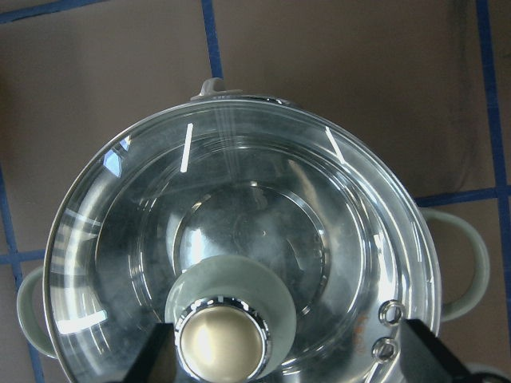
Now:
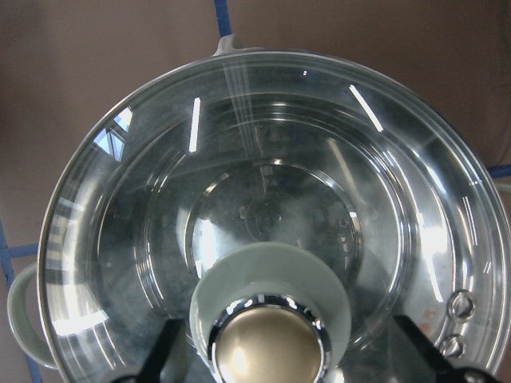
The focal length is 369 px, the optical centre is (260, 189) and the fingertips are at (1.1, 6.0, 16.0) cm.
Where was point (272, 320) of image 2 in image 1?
[228, 317]
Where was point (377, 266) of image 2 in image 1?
[343, 279]
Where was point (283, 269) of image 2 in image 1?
[240, 276]
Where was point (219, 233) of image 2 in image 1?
[204, 245]
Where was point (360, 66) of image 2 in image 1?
[319, 117]
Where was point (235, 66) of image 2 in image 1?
[214, 109]
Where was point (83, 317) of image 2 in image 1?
[81, 319]
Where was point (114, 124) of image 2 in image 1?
[115, 148]
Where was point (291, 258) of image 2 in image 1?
[249, 267]
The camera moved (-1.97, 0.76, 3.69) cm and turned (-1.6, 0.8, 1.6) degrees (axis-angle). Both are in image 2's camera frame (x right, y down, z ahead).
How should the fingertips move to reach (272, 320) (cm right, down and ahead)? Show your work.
Same point in image 1: (228, 317)
Lens distortion: small
Corrected for the turn = (228, 317) rotated by (1.6, -0.8, -1.6) degrees = (227, 307)
Parallax in x = 227 − 272 = -45 px
Pixels from centre = 227 − 260 = -33 px
Depth = (focal length × move right − pixels from centre × move ahead) ÷ parallax = (369 × (-1.97) − (-33) × 3.69) ÷ (-45) = (-726.93 − (-121.77)) ÷ (-45) = -605.16 ÷ (-45) = 13.4 cm
Right of the camera = (x − centre x) × depth ÷ focal length = (272 − 260) × 13.4 ÷ 369 = 0.4 cm
Down from the camera = (y − centre y) × depth ÷ focal length = (320 − 189) × 13.4 ÷ 369 = 4.8 cm
From the fingertips = (right, down, depth) − fingertips = (0.4, 4.8, 13.4) − (1.1, 6.0, 16.0) = (-0.7, -1.2, -2.6) cm
Between the fingers? maybe
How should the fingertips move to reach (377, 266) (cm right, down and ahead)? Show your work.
Same point in image 1: (343, 279)
Lens distortion: small
Corrected for the turn = (343, 279) rotated by (1.6, -0.8, -1.6) degrees = (339, 266)
Parallax in x = 339 − 377 = -38 px
Pixels from centre = 339 − 260 = 79 px
Depth = (focal length × move right − pixels from centre × move ahead) ÷ parallax = (369 × (-1.97) − 79 × 3.69) ÷ (-38) = (-726.93 − 291.51) ÷ (-38) = -1018.44 ÷ (-38) = 26.8 cm
Right of the camera = (x − centre x) × depth ÷ focal length = (377 − 260) × 26.8 ÷ 369 = 8.5 cm
Down from the camera = (y − centre y) × depth ÷ focal length = (266 − 189) × 26.8 ÷ 369 = 5.6 cm
From the fingertips = (right, down, depth) − fingertips = (8.5, 5.6, 26.8) − (1.1, 6.0, 16.0) = (7.4, -0.4, 10.8) cm
Between the fingers? no
